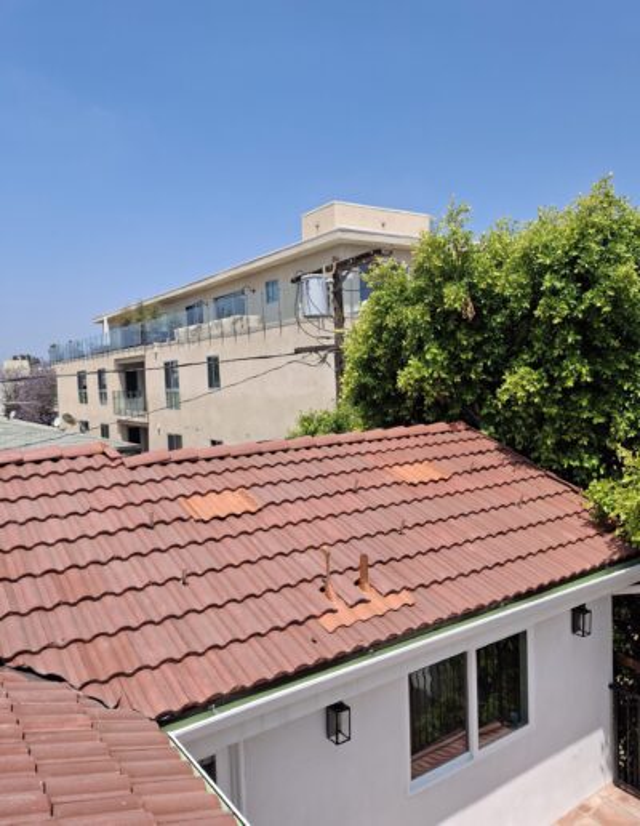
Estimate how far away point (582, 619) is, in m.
5.855
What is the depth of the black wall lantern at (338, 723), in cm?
422.7
